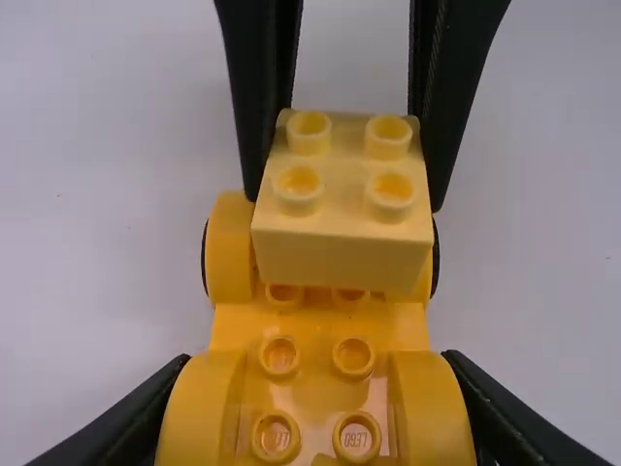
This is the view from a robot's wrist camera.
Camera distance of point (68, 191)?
147 mm
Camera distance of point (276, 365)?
87 mm
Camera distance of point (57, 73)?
196 mm
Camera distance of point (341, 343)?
85 mm
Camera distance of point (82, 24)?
227 mm
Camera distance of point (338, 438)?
76 mm
